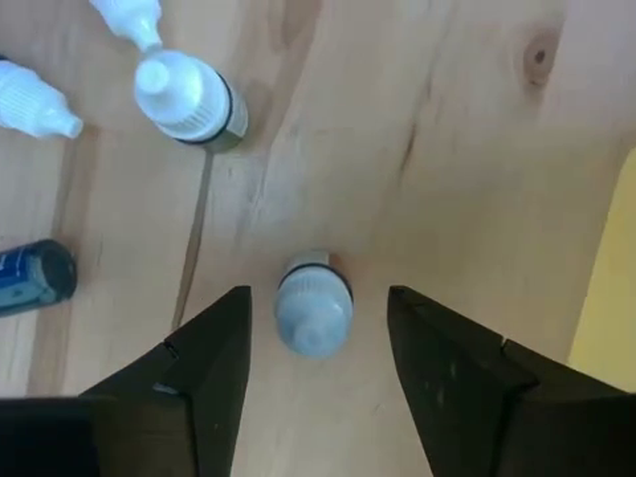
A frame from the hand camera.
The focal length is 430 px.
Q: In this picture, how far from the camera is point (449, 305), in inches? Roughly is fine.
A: about 5 in
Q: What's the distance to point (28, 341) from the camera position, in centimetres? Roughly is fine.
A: about 13 cm
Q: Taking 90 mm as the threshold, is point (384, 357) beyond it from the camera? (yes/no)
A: yes
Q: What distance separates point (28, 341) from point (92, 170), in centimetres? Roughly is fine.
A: about 6 cm
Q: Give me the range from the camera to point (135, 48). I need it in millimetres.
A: about 120 mm
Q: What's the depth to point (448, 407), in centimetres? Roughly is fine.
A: about 8 cm
